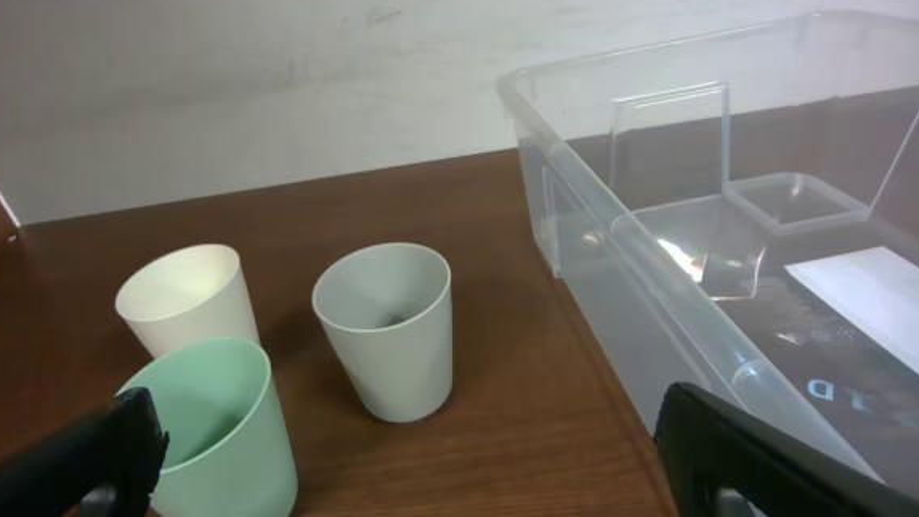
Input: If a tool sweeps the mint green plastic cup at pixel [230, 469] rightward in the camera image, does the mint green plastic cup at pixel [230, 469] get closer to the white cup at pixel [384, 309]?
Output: yes
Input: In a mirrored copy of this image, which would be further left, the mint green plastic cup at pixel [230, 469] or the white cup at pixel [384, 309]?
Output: the white cup
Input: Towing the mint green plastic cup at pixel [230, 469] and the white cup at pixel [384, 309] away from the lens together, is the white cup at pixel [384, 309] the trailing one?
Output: no
